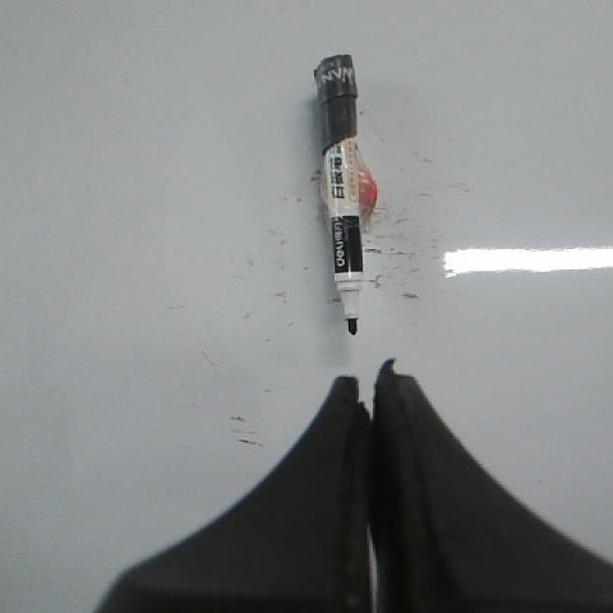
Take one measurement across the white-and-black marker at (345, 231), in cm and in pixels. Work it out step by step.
Physical span ≈ 13.5 cm
Opposite edges: (334, 57), (352, 333)
Apparent span = √((352 - 334)² + (333 - 57)²) = 277 px
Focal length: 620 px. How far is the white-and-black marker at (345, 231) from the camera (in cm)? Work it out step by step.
Depth = focal length × physical span / apparent span = 620 × 13.5 / 277 = 30.2 cm
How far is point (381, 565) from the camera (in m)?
0.102
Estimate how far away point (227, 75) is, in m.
0.338
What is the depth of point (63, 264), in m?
0.337
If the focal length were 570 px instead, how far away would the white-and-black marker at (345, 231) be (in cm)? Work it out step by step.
Depth = focal length × physical span / apparent span = 570 × 13.5 / 277 = 27.8 cm
